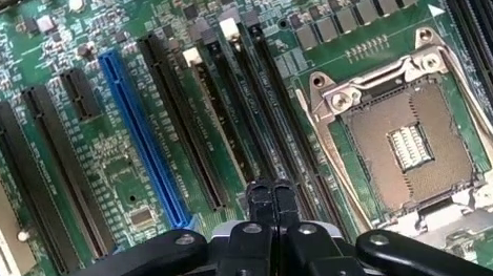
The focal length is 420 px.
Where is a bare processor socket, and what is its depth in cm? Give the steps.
Pixel: (406, 139)
Opposite edges: (388, 94), (433, 203)
Size in pixels = √((433 - 388)² + (203 - 94)²) = 118 px
True size ≈ 5.7 cm
Depth = focal length · true size / size in pixels = 420 · 5.7 / 118 = 20.3 cm
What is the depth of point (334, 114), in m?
0.20
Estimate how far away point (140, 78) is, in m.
0.20
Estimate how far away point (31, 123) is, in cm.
20.4
